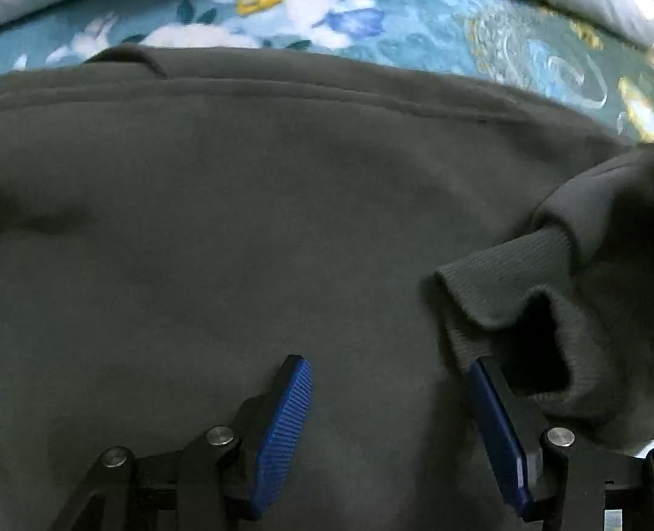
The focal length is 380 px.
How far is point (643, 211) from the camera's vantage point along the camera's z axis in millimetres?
107

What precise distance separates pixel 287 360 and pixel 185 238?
51 millimetres

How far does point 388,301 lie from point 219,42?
157 millimetres

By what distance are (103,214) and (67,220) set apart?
0.016 metres

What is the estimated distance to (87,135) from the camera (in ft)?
0.385

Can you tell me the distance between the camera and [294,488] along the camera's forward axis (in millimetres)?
101

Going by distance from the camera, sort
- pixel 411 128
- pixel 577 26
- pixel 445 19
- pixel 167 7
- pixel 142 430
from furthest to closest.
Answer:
pixel 577 26 → pixel 445 19 → pixel 167 7 → pixel 411 128 → pixel 142 430

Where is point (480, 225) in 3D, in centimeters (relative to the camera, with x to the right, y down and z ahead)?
(5.8, -1.5, 13.4)

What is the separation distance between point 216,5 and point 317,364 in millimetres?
197

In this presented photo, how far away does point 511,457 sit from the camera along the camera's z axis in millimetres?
66

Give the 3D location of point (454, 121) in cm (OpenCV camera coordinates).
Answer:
(5.2, -6.1, 14.3)

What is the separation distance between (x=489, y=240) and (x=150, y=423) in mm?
135

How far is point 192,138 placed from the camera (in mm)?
125

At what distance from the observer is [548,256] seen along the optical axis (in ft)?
0.386

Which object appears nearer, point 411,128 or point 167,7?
point 411,128

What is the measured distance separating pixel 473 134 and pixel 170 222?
124 mm

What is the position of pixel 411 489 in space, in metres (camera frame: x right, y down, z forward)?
(0.025, 0.073, 0.104)

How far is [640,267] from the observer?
110 millimetres

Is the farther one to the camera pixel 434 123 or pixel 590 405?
pixel 434 123

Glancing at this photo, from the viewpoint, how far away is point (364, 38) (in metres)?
0.181

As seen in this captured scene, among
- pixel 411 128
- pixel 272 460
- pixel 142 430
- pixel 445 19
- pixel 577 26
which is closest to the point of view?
pixel 272 460

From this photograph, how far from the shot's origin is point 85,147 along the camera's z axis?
0.116m

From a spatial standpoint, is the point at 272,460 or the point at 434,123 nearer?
the point at 272,460
